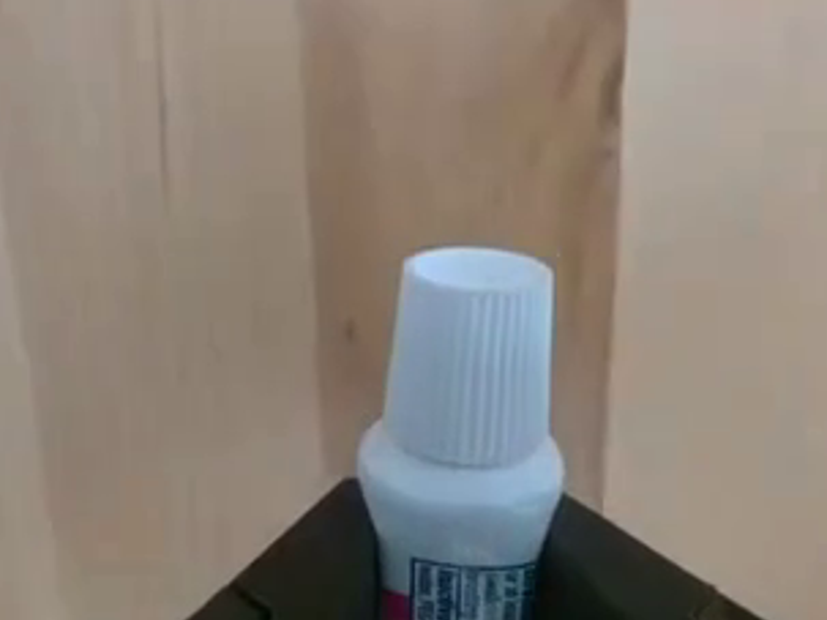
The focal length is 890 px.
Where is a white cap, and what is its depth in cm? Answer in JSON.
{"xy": [470, 367], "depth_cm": 8.6}
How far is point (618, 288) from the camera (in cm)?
13.5
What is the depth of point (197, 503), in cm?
14.7
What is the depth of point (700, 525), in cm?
14.5
